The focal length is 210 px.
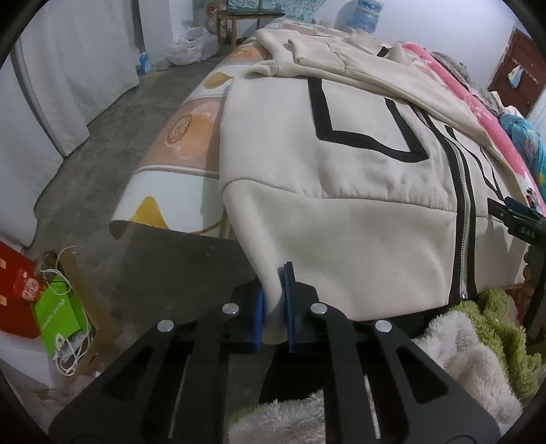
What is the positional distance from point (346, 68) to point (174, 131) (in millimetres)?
228

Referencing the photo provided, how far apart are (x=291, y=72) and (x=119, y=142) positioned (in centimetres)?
97.2

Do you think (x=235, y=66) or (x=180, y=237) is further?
(x=180, y=237)

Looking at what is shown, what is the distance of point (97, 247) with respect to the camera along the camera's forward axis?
533 millimetres

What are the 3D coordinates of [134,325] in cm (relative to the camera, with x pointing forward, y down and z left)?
(44.9, 30.9, 40.5)

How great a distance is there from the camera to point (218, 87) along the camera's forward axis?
19.1cm

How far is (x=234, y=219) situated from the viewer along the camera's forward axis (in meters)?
0.119

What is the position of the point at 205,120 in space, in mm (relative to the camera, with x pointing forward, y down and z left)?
(165, -86, 61)

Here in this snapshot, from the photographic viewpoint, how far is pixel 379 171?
0.147 metres

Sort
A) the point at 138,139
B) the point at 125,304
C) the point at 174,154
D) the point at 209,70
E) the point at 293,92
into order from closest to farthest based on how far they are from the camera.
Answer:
the point at 174,154 < the point at 293,92 < the point at 125,304 < the point at 138,139 < the point at 209,70

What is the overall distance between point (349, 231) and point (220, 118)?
14.1 cm

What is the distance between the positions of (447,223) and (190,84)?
1368 millimetres

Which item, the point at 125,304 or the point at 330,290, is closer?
the point at 330,290

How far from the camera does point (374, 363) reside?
0.055m

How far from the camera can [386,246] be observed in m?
0.134

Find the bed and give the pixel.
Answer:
(177,137)

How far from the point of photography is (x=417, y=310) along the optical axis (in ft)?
0.404

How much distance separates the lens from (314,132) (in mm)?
160
